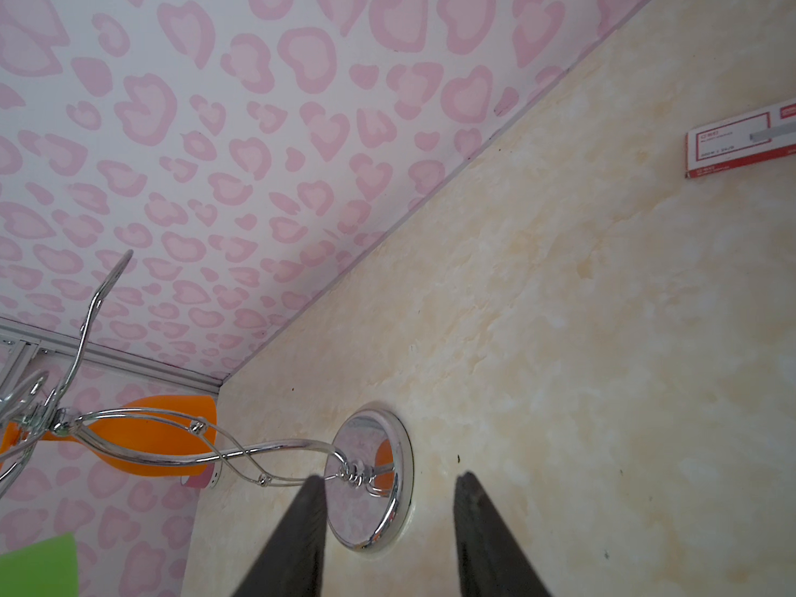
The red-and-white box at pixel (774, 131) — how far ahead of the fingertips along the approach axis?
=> Along the gripper's pointing direction, the red-and-white box at pixel (774, 131) lies ahead of the fingertips by 22.1 cm.
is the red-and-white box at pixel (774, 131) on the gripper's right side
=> yes
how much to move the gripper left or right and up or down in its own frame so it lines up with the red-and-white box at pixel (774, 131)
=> To line the gripper up with the red-and-white box at pixel (774, 131) in its own frame, it should move 28.9 cm to the right and 6.5 cm up.
